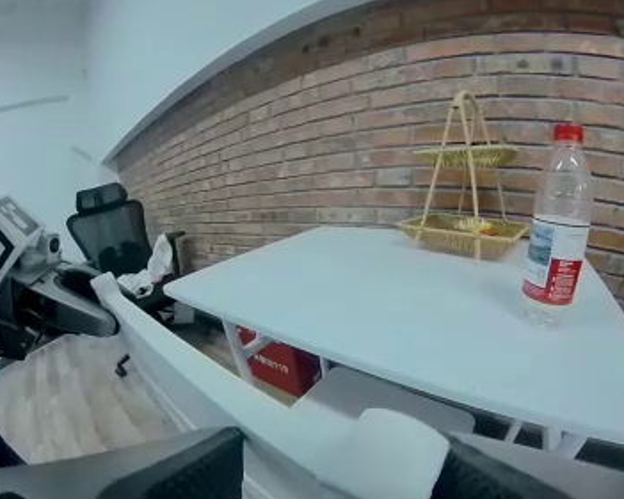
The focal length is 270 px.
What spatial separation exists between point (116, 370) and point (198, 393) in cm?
183.4

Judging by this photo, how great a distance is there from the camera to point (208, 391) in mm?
102

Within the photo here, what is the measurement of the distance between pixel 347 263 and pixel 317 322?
0.229m

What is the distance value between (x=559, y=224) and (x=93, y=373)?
225.2cm

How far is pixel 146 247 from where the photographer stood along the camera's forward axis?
1748 mm

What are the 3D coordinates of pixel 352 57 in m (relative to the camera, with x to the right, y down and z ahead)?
(0.115, -0.597, 0.769)

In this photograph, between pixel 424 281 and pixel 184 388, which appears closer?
pixel 184 388

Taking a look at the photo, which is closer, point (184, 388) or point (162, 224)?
point (184, 388)

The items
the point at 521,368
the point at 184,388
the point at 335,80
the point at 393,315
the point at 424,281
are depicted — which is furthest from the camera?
the point at 335,80

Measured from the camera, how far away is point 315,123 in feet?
2.991

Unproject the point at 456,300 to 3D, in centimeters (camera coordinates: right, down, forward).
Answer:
(19.8, 6.6, 33.6)

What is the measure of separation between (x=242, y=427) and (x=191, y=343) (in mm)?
1850

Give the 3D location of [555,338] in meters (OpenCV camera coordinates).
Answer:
(0.270, 0.087, 0.221)

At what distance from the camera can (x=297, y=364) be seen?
1042 mm

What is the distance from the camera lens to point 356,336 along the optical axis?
0.290 metres

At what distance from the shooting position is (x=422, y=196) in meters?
0.750

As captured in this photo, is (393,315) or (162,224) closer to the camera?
(393,315)

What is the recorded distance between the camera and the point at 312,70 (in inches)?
34.06

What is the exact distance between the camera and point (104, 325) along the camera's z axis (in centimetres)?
22.9

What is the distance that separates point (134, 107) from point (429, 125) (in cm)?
169.2

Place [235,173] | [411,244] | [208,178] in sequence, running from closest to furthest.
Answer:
[411,244] → [235,173] → [208,178]

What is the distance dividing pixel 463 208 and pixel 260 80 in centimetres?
88.2

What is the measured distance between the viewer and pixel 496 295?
0.335 metres
